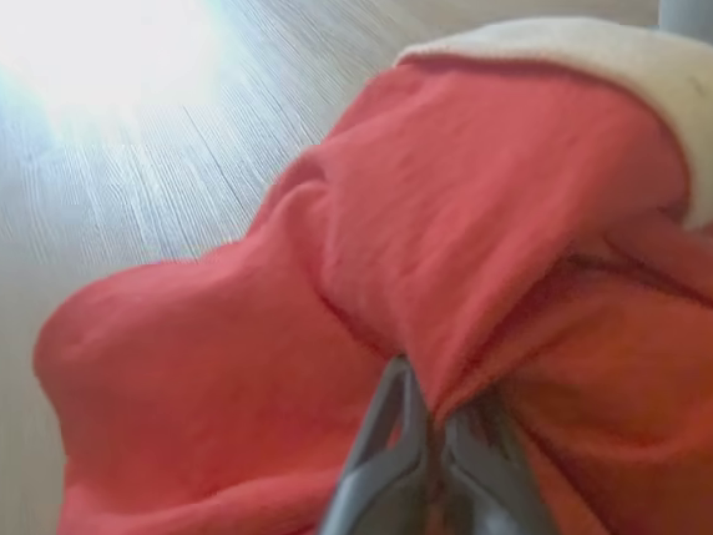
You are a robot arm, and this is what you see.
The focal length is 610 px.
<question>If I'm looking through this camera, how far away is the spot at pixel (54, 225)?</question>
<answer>0.916 m</answer>
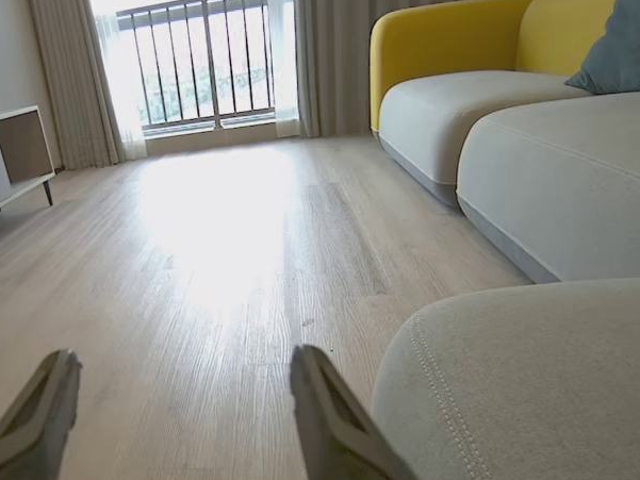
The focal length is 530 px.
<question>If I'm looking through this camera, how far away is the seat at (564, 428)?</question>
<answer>0.361 m</answer>
